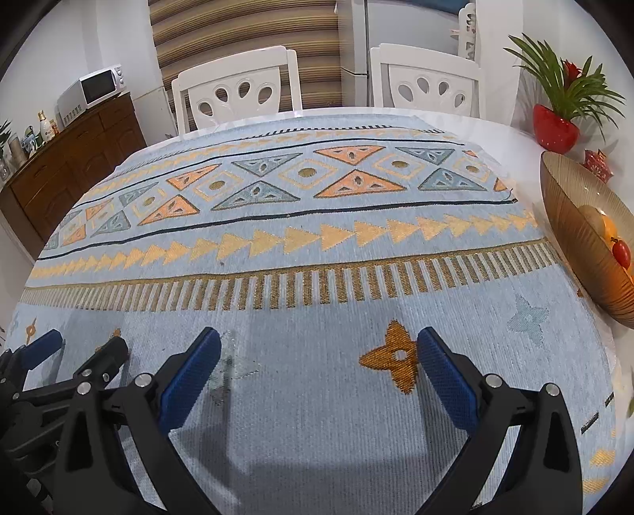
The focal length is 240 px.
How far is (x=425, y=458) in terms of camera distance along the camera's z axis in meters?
0.081

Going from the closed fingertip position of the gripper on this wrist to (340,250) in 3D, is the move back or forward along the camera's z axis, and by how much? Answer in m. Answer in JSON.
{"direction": "forward", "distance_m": 0.044}

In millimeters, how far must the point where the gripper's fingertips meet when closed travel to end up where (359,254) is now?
65

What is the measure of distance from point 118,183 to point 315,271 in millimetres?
400

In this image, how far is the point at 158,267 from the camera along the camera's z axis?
0.175m

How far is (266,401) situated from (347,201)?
6.63 inches

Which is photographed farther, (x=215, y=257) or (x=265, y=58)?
(x=265, y=58)

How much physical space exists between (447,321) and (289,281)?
0.340 ft

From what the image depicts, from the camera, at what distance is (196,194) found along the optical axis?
0.781ft

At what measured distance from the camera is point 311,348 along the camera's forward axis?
0.129 m

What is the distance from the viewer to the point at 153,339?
0.134m

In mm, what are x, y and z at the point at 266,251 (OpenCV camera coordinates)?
(-37, -8, 178)

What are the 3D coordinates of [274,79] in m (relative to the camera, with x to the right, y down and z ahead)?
(-0.114, -0.487, 0.513)

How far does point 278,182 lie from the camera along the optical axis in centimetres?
23.8

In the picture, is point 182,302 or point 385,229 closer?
point 182,302

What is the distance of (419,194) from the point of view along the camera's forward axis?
0.684ft

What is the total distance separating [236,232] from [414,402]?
17.7 cm

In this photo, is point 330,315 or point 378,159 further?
point 378,159

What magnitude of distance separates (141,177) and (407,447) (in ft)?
1.456

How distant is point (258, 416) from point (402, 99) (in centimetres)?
70.5

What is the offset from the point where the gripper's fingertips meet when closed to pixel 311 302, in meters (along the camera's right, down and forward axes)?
(-0.005, -0.011, 0.018)

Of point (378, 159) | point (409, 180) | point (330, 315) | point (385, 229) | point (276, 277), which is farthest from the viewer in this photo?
point (378, 159)

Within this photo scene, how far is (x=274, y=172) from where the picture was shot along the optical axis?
249mm

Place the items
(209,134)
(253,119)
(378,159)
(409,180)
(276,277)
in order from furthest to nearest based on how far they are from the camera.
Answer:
(253,119) → (209,134) → (378,159) → (409,180) → (276,277)

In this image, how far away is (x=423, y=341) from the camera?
10.4cm

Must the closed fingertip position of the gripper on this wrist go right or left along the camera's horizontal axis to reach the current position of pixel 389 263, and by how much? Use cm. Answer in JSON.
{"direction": "right", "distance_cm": 4.8}

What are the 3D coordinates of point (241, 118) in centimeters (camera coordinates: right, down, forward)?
(-20.4, -39.0, 56.0)
